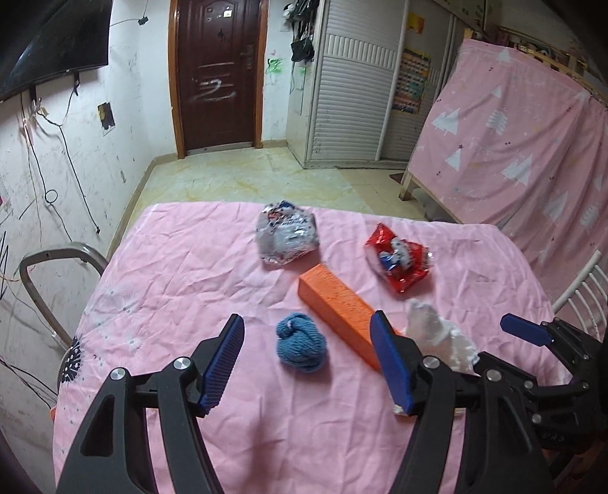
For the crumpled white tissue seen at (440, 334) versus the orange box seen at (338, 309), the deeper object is the orange box.
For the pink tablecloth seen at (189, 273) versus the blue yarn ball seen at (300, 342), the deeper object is the pink tablecloth.
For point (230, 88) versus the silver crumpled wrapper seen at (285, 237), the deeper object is point (230, 88).
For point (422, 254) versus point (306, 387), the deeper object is point (422, 254).
